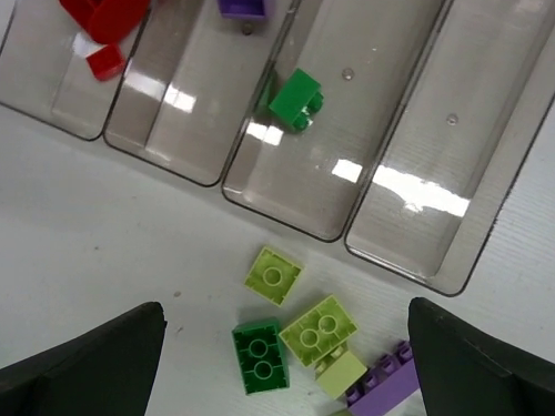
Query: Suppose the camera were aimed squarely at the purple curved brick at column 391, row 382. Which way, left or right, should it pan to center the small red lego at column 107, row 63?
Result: left
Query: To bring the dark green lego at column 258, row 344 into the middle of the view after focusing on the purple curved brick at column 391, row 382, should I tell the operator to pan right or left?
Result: left
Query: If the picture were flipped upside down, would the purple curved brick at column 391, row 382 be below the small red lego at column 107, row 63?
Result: no
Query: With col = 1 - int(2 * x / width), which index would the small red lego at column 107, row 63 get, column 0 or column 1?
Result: column 1
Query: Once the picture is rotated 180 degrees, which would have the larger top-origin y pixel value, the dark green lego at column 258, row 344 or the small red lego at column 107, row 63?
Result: the small red lego
